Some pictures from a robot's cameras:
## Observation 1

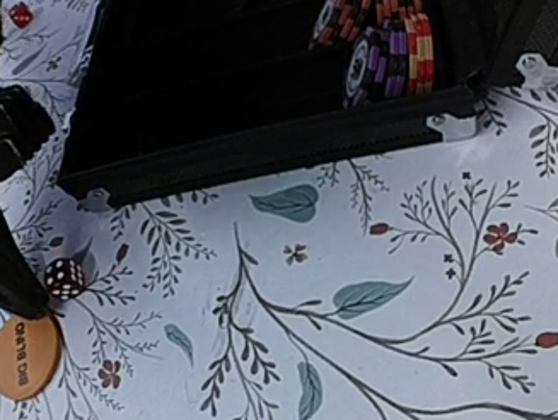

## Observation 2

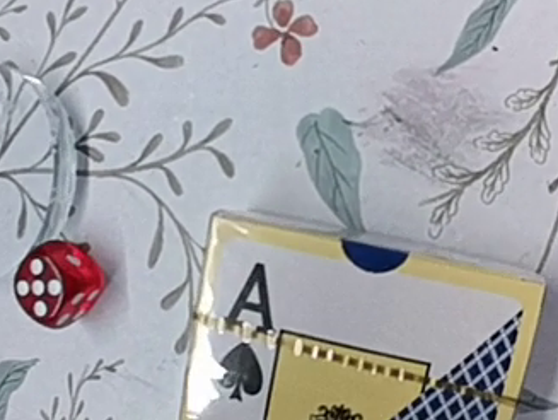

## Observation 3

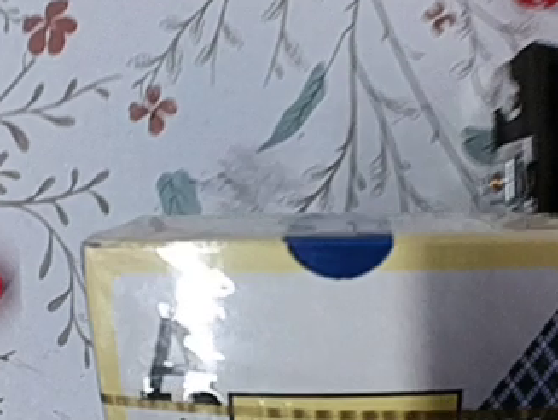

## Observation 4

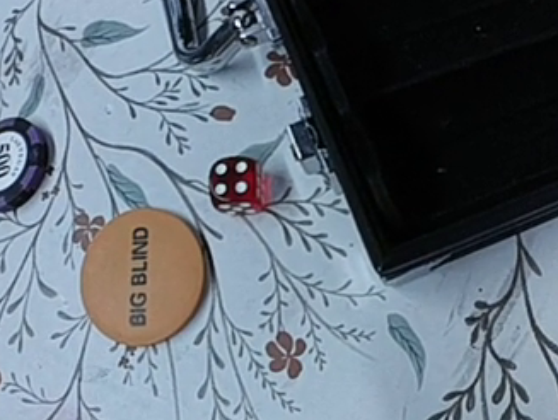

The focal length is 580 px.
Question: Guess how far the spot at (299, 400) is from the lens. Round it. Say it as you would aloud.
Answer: Eighteen centimetres

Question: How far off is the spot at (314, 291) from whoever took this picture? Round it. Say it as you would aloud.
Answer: Nineteen centimetres

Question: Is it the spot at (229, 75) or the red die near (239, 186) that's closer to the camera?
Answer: The red die near (239, 186)

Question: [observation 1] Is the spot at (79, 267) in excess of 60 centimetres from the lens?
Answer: No

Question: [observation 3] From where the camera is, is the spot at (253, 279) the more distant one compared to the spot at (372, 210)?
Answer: No

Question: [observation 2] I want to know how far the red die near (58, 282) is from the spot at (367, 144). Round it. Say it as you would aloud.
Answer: Eight centimetres

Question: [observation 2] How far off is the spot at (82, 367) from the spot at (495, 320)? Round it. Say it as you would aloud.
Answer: Ten centimetres

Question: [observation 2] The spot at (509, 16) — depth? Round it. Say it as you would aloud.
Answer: Twelve centimetres

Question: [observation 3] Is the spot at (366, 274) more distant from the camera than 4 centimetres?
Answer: Yes

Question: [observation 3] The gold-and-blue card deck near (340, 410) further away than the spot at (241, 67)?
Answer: No

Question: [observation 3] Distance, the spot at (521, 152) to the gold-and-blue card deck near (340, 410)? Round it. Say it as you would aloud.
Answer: Thirteen centimetres

